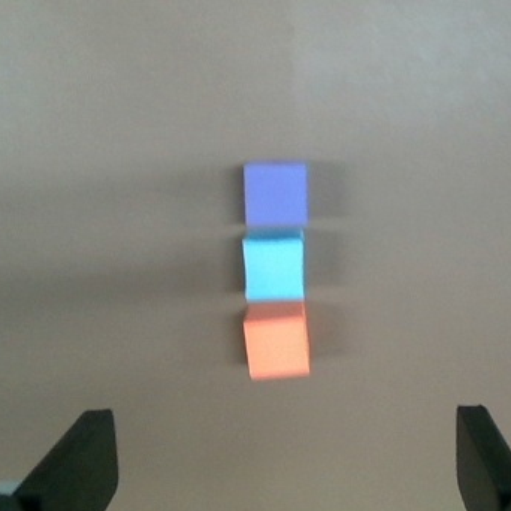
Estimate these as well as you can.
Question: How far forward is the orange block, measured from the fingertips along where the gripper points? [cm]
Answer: Still 43.2 cm.

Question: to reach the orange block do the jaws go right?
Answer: no

